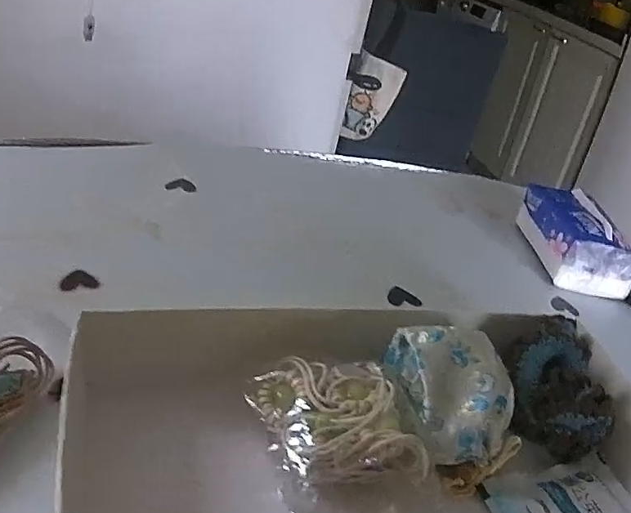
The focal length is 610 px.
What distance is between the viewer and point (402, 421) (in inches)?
11.32

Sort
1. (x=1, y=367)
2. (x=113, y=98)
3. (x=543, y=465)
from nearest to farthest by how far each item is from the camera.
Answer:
1. (x=1, y=367)
2. (x=543, y=465)
3. (x=113, y=98)

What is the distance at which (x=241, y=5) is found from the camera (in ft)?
4.21

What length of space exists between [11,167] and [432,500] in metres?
0.47

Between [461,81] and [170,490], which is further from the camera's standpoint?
[461,81]

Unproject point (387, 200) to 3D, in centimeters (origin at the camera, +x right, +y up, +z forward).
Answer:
(7.1, 5.6, 59.9)

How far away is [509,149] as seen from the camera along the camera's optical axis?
260.7cm

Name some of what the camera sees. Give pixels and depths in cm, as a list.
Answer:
- white-blue packet (578, 510): 29.2 cm
- blue-flowered pouch (451, 395): 29.6 cm

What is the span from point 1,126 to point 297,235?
1.09m

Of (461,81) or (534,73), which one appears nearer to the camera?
(461,81)

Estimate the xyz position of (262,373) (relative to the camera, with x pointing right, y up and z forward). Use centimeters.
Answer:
(-2.9, -6.4, 32.8)

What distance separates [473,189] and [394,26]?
90.9cm

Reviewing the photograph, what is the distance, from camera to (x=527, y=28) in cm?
246.7

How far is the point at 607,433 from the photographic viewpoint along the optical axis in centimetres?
33.0

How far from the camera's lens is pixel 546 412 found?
1.046 ft

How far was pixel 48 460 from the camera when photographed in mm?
267

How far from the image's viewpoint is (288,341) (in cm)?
33.3

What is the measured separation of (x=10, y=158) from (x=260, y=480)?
1.414 ft
